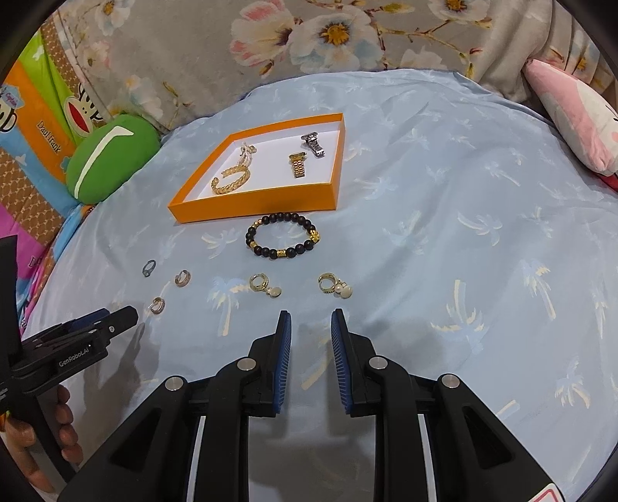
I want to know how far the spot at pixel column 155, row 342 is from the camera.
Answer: 17.5cm from the camera.
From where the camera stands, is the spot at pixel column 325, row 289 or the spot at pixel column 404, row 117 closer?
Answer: The spot at pixel column 325, row 289, by the look of it.
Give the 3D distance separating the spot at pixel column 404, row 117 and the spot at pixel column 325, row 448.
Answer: 43.1cm or so.
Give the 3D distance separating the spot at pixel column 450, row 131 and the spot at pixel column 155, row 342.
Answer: I'd say 47.0cm.
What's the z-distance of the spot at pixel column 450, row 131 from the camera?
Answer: It's 29.0cm away.
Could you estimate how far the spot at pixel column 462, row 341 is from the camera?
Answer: I'd estimate 12.5cm.
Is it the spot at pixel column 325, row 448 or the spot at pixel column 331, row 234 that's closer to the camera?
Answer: The spot at pixel column 325, row 448 is closer to the camera.
